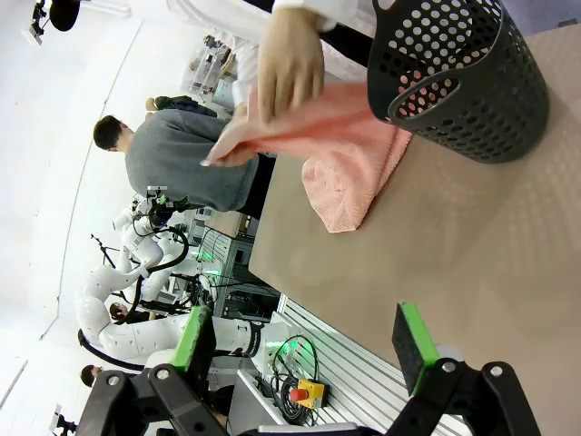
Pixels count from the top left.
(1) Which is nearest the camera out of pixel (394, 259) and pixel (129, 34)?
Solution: pixel (394, 259)
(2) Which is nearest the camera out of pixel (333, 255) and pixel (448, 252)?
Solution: pixel (448, 252)
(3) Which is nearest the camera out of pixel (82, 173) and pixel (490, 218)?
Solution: pixel (490, 218)
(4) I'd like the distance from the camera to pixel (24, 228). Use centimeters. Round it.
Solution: 322 centimeters
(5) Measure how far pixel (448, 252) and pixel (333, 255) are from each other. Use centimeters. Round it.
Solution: 33 centimeters
